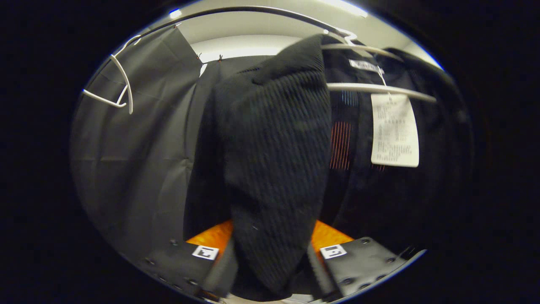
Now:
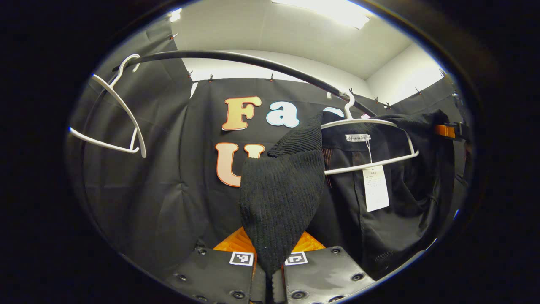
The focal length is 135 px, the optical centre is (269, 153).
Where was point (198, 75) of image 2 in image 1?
[207, 56]
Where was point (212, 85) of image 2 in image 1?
[221, 64]
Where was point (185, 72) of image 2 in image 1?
[193, 54]
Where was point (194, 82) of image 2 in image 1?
[203, 63]
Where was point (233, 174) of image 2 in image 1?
hidden
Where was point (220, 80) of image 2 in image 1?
[229, 59]
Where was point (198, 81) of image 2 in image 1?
[208, 62]
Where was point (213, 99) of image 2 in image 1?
[222, 77]
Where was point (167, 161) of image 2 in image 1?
[172, 137]
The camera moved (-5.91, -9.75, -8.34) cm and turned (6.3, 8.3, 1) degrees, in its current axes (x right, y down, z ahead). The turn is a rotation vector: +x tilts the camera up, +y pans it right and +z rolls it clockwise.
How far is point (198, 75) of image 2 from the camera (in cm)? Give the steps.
In image 1: (207, 56)
Lens distortion: too large to triangulate
Depth: about 104.9 cm
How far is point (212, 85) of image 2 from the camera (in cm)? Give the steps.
In image 1: (221, 64)
Lens distortion: too large to triangulate
Depth: about 105.0 cm
